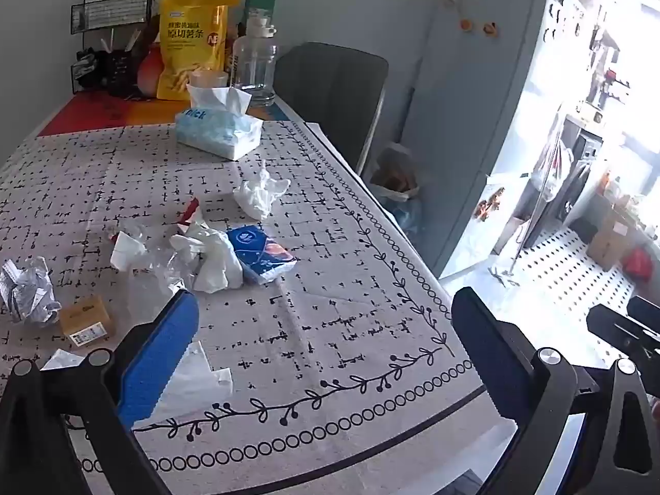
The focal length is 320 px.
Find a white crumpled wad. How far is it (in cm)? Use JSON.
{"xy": [210, 257], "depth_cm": 28.1}
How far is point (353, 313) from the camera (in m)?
0.302
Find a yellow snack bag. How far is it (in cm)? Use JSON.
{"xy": [192, 44], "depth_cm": 67.9}
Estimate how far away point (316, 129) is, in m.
0.711
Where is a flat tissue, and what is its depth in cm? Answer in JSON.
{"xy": [199, 379], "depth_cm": 18.2}
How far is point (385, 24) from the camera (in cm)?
114.2
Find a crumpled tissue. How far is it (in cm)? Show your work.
Location: (260, 196)
Edge pixels: (244, 180), (274, 201)
Size in the image = √((274 - 244)² + (201 - 180)²) = 37 px
Physical size ≈ 4.9 cm
Depth = focal length × physical size / size in the image = 320 × 4.9 / 37 = 42.4 cm
